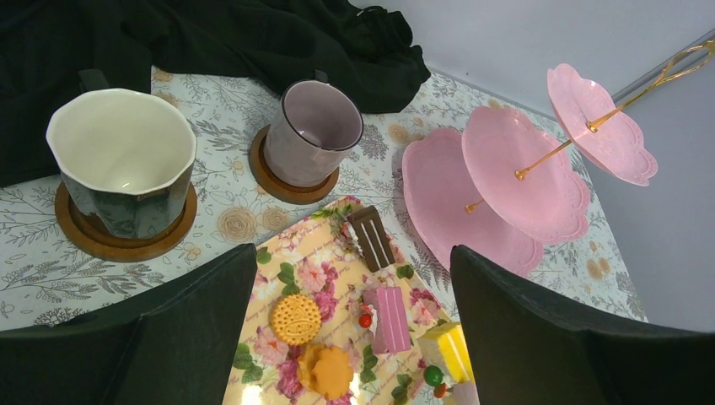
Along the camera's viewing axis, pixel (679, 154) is 0.698 m out.
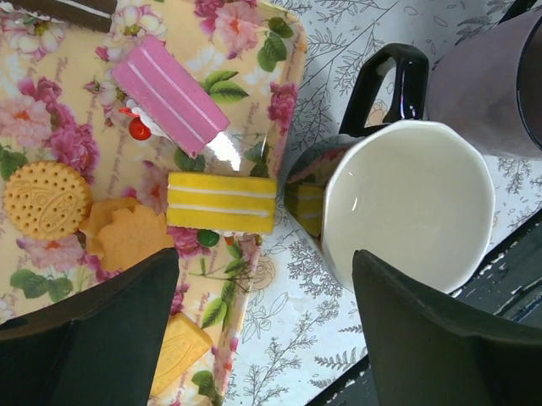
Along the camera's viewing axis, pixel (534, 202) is 0.303 m out.
